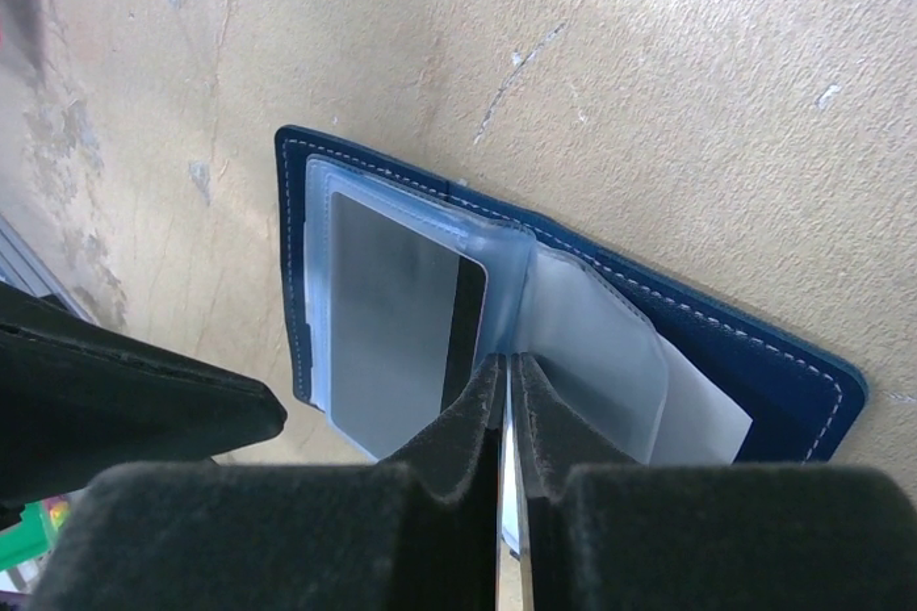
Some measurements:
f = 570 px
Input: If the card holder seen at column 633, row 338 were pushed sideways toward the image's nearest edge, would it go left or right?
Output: Right
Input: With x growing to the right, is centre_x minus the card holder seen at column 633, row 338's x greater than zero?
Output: No
